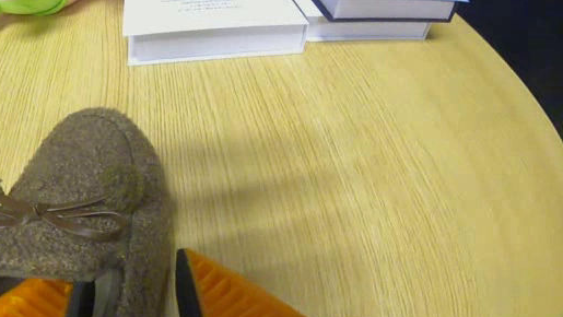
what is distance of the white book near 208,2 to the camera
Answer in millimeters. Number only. 306
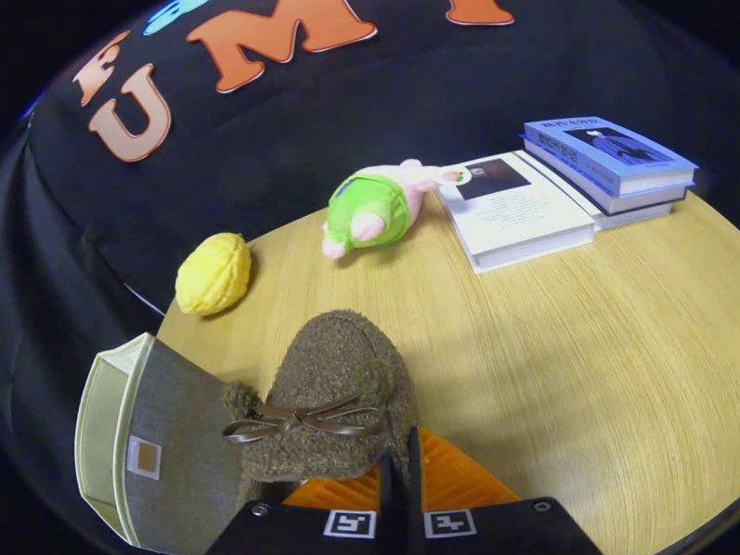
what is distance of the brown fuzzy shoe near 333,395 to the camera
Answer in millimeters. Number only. 132
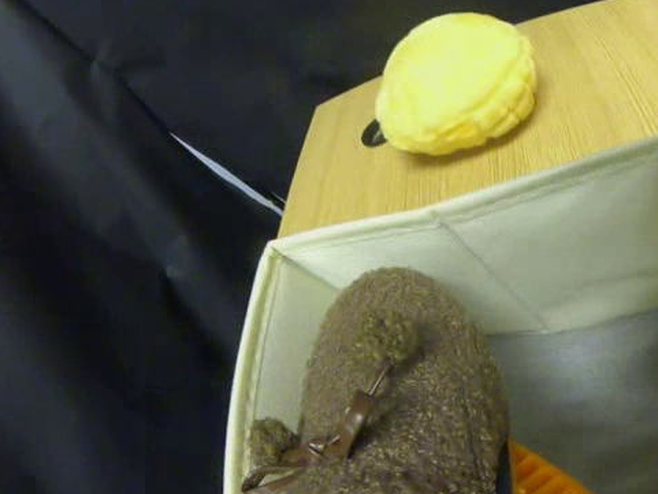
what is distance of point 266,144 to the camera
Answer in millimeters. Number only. 896
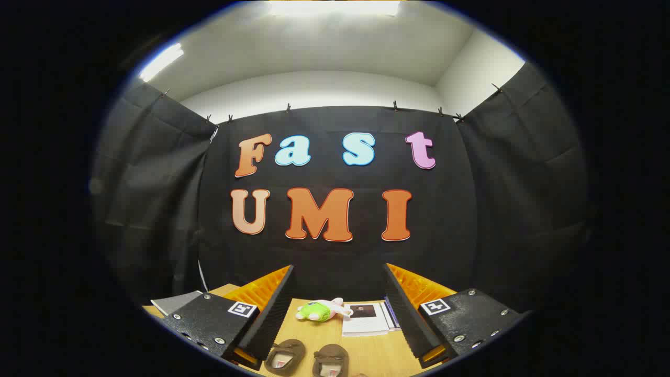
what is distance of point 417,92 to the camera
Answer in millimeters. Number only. 2275
